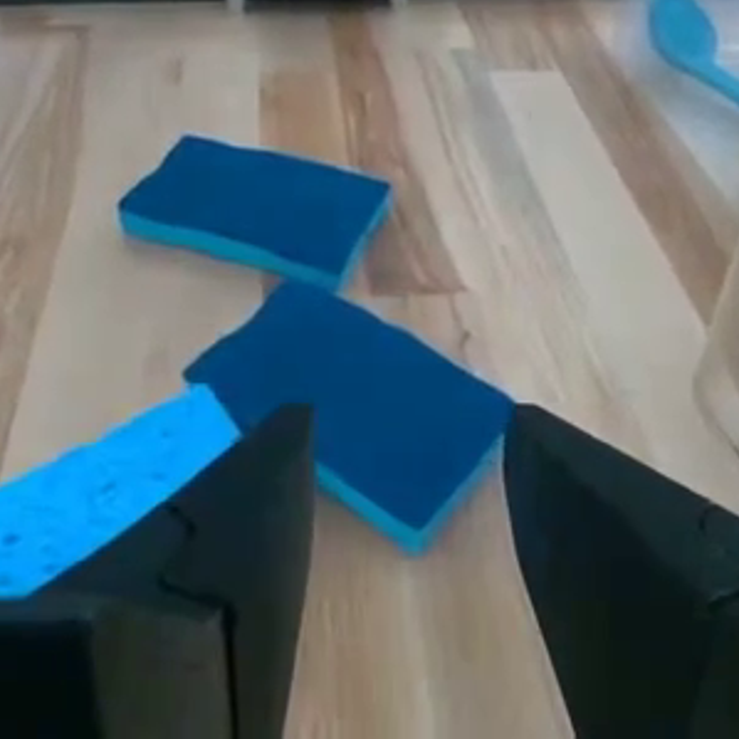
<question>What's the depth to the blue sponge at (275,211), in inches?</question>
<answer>14.4 in</answer>
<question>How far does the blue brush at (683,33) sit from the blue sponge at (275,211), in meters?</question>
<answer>0.256 m</answer>
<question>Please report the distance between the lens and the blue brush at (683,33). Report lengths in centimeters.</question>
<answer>44.0 cm</answer>
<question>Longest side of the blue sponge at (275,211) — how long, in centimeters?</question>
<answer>11.0 cm</answer>
